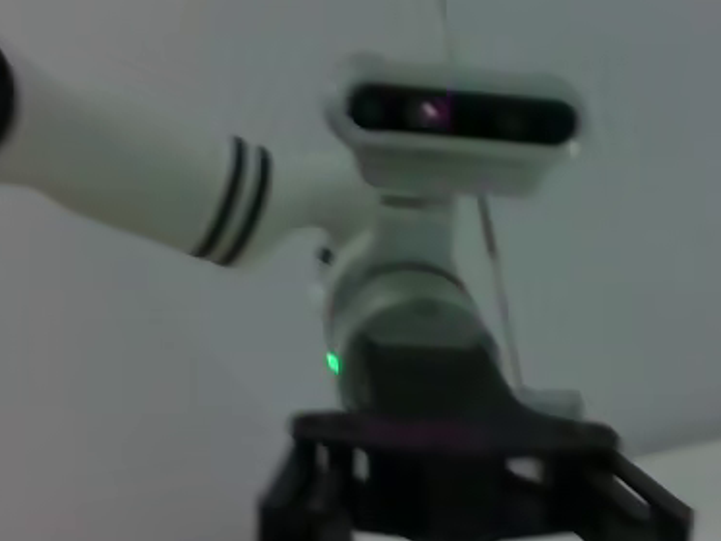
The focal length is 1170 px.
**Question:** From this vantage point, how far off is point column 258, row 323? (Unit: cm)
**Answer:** 81.2 cm

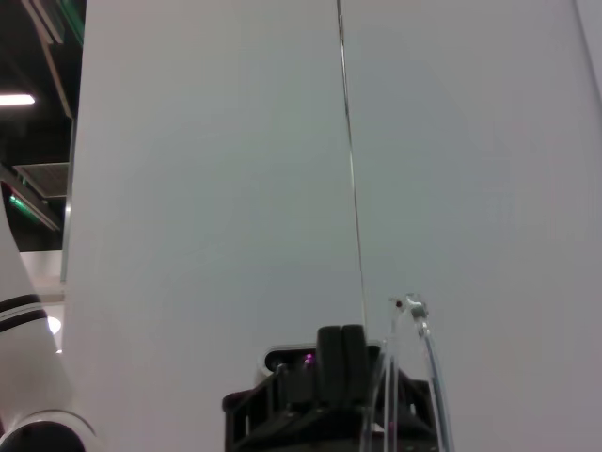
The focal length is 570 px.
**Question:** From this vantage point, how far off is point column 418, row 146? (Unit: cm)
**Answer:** 80.3 cm

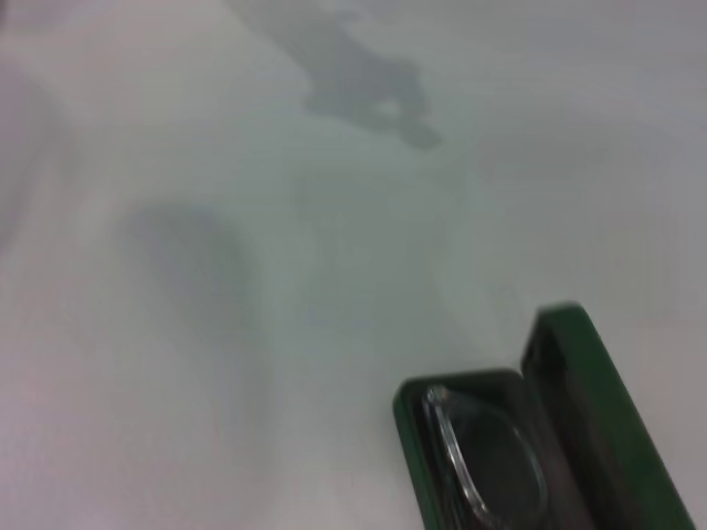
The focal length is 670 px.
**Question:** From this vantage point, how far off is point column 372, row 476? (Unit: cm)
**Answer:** 28.9 cm

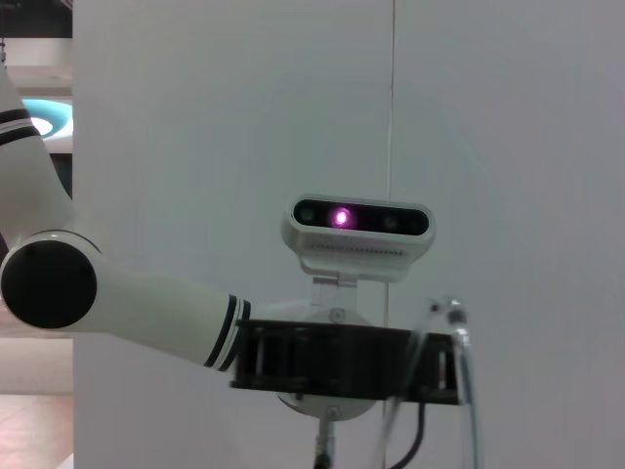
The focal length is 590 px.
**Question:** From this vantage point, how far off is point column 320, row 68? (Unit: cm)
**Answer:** 70.6 cm

